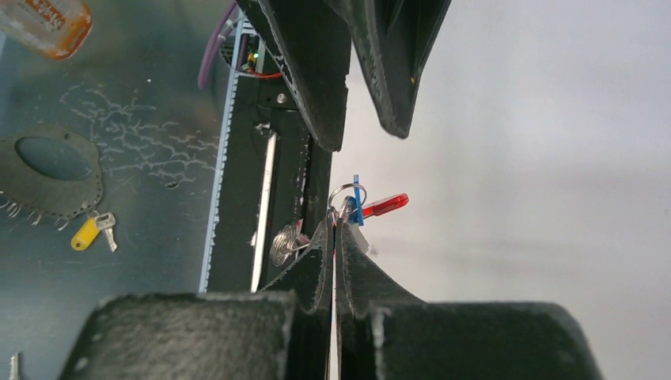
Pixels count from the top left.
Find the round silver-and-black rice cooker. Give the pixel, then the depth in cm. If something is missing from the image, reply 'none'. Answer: none
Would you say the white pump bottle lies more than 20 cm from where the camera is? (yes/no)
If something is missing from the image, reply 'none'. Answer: none
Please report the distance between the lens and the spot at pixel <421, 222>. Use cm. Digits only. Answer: 49.9
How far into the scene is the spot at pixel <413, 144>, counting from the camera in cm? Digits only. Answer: 51.9
